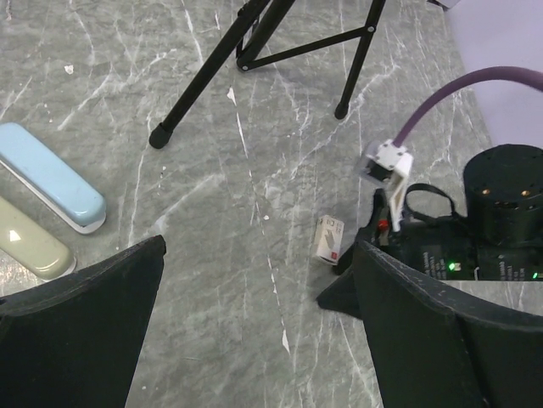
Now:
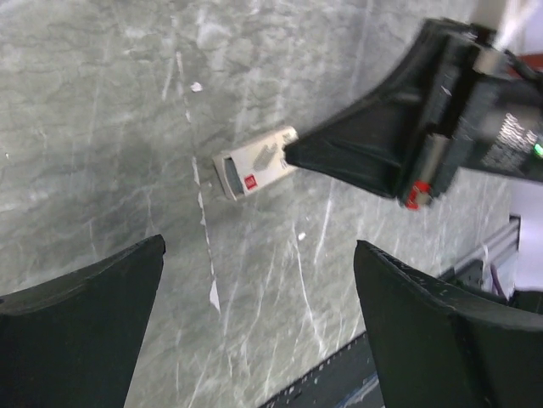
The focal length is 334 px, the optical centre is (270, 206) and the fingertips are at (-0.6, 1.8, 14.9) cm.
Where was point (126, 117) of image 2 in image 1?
[234, 234]
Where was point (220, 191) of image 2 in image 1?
[283, 273]
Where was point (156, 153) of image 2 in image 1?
[248, 252]
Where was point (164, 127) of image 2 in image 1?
[251, 239]
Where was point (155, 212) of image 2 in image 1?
[249, 284]
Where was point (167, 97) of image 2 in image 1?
[252, 223]
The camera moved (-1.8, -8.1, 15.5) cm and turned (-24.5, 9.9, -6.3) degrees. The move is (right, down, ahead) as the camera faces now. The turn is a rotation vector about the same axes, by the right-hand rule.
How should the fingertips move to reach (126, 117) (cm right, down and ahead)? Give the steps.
In image 1: (234, 234)
Lens distortion: small
With the camera's turn undone = (234, 234) rotated by (24.5, -9.9, 6.3) degrees = (174, 76)
Disparity in x = 174 - 126 = 48 px
Pixels from centre = 174 - 270 = -96 px
Depth = (focal length · move right - pixels from centre · move ahead) / disparity = (334 · (-1.8) - (-96) · 15.5) / 48 = (-601.2 - (-1488)) / 48 = 886.8 / 48 = 18.5 cm
Right of the camera = (x - centre x) · depth / focal length = (126 - 270) · 18.5 / 334 = -8.0 cm
Down from the camera = (y - centre y) · depth / focal length = (117 - 206) · 18.5 / 334 = -4.9 cm
Offset = (right, down, depth) - fingertips = (-8.0, -4.9, 18.5) - (-0.6, 1.8, 14.9) = (-7.4, -6.7, 3.6) cm
Would the fingertips close on that exact spot? no
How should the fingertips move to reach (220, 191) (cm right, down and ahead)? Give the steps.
In image 1: (283, 273)
Lens distortion: small
With the camera's turn undone = (283, 273) rotated by (24.5, -9.9, 6.3) degrees = (225, 126)
Disparity in y = 126 - 191 = -65 px
Pixels from centre = 126 - 206 = -80 px
Depth = (focal length · move down - pixels from centre · move ahead) / disparity = (334 · (-8.1) - (-80) · 15.5) / (-65) = (-2705.4 - (-1240)) / (-65) = -1465.4 / (-65) = 22.5 cm
Right of the camera = (x - centre x) · depth / focal length = (220 - 270) · 22.5 / 334 = -3.4 cm
Down from the camera = (y - centre y) · depth / focal length = (191 - 206) · 22.5 / 334 = -1.0 cm
Offset = (right, down, depth) - fingertips = (-3.4, -1.0, 22.5) - (-0.6, 1.8, 14.9) = (-2.8, -2.8, 7.6) cm
Would the fingertips close on that exact spot? no
